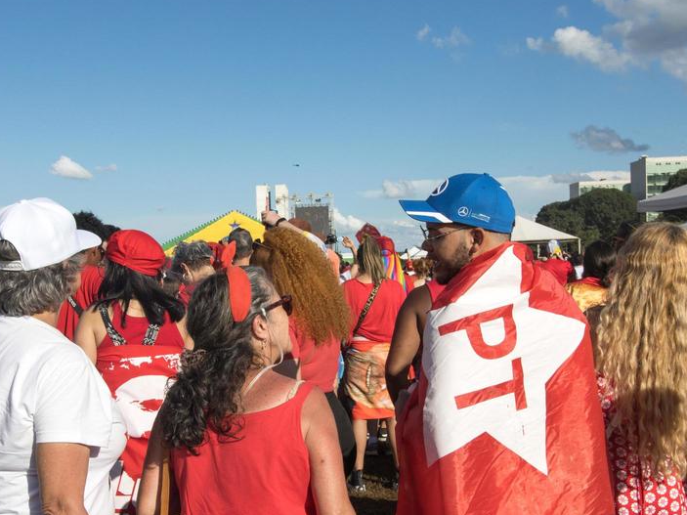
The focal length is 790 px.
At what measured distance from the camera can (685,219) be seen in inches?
934

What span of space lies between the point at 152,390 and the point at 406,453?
50.0 inches

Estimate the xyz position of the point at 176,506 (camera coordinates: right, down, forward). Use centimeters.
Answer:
(-48, 71, 217)

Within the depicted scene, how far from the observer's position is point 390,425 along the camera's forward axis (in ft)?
23.9

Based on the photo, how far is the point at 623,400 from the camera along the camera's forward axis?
2.69 m

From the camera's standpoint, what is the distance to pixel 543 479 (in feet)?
7.84

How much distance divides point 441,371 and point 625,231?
168 inches

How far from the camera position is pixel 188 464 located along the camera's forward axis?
2.03 meters

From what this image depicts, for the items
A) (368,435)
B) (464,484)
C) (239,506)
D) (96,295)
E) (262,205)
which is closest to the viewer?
(239,506)

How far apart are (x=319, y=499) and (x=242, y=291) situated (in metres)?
0.59

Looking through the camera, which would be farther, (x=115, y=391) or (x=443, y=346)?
(x=115, y=391)

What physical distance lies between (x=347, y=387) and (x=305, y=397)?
441 cm

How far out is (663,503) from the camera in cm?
272

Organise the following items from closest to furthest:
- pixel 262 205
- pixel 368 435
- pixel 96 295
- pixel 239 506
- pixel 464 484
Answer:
1. pixel 239 506
2. pixel 464 484
3. pixel 96 295
4. pixel 262 205
5. pixel 368 435

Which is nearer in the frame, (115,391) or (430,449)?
(430,449)

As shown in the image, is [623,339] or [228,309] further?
[623,339]

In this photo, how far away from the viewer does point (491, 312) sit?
7.96 feet

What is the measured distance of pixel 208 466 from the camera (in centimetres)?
201

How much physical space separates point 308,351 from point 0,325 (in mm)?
2623

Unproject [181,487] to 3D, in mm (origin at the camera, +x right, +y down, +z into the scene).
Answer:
(-434, 615, 2046)

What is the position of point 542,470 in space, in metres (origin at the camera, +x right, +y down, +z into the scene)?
(0.60, 0.65, 2.39)

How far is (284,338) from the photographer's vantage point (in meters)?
2.21

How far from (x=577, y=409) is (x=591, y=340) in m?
0.37
